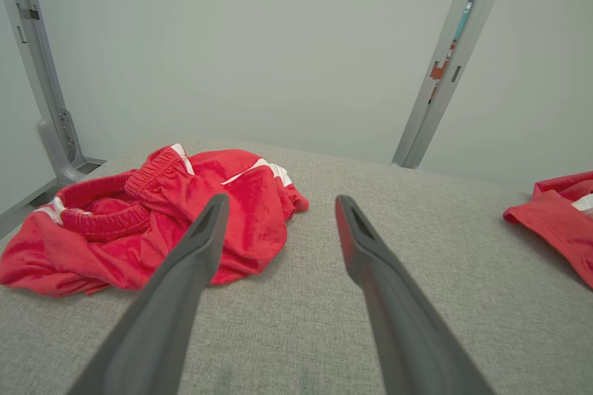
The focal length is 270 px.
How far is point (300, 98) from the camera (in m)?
0.665
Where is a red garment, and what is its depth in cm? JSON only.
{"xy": [94, 242], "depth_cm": 20.4}
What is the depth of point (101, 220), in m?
0.200
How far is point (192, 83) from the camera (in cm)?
68.3
